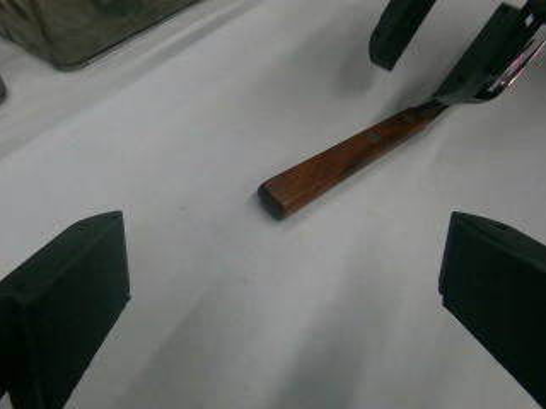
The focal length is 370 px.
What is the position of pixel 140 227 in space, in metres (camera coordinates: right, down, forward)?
(-0.051, 0.009, 0.141)

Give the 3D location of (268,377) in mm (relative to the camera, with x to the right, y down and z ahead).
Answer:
(-1, 54, 116)

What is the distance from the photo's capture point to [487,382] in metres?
0.125

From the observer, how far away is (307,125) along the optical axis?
190 millimetres

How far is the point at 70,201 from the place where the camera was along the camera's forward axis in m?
0.143

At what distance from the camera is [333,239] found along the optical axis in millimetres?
150

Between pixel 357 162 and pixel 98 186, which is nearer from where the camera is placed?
pixel 98 186

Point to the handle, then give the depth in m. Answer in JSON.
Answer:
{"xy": [342, 161], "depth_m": 0.167}

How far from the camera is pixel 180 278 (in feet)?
0.429

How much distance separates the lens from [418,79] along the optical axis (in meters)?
0.229

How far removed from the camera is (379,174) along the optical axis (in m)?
0.176

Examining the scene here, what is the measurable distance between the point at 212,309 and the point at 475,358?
9.1 cm

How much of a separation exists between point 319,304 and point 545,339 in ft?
0.242

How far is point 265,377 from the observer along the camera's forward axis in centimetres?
11.6

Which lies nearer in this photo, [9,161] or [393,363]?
[393,363]

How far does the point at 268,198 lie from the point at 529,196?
0.410 feet

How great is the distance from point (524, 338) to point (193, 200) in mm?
117
